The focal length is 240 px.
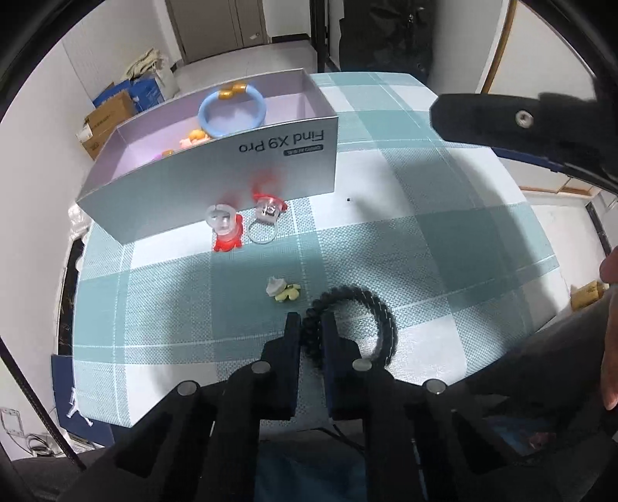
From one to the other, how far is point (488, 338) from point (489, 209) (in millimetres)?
108

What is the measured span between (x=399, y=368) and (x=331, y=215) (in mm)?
104

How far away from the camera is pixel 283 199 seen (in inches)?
6.32

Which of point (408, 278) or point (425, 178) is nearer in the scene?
point (408, 278)

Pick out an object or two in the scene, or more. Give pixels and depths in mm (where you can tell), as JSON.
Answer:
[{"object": "small yellow charm", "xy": [287, 293], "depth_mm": 129}, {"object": "clear ring", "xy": [266, 216]}, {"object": "blue bangle", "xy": [231, 110]}, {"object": "black beaded bracelet", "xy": [380, 312]}, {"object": "grey box", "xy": [270, 162], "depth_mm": 128}]

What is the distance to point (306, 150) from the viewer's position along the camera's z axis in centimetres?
12.6

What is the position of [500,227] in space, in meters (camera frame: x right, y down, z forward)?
(0.156, -0.029, 0.147)

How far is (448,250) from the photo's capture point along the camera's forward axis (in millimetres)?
141

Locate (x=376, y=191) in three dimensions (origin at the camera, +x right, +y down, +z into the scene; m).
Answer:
(0.050, -0.052, 0.164)

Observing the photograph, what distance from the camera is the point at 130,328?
12.6 cm

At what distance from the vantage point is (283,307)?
13.1 cm

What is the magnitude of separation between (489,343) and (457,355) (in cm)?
2.7

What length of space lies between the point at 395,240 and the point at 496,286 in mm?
83

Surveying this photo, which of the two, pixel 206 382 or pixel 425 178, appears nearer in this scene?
pixel 206 382

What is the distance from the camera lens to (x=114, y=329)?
0.125 metres

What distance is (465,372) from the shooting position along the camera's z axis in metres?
0.107

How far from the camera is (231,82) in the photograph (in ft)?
0.478

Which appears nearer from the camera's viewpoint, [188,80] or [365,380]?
[365,380]
